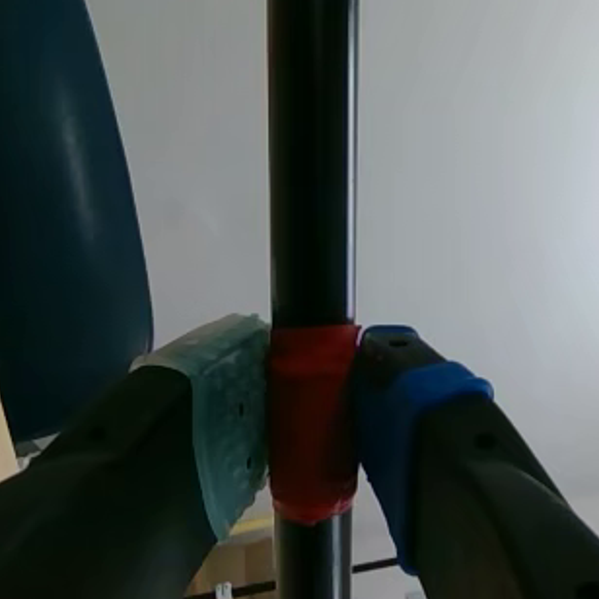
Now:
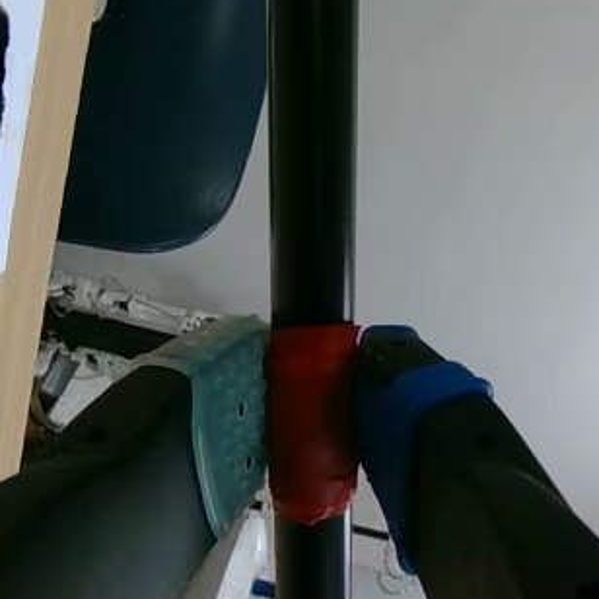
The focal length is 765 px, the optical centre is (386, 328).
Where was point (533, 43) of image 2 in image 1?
[369, 67]
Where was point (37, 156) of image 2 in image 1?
out of view
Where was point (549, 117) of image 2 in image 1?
[413, 122]
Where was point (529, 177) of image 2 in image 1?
[422, 180]
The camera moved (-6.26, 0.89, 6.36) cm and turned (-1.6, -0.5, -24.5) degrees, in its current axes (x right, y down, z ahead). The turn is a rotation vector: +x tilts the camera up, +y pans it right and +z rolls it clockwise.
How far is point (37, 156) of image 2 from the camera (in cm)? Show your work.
Same point in image 1: out of view, so can't triangulate
Depth by eye ≈ 44.5 cm
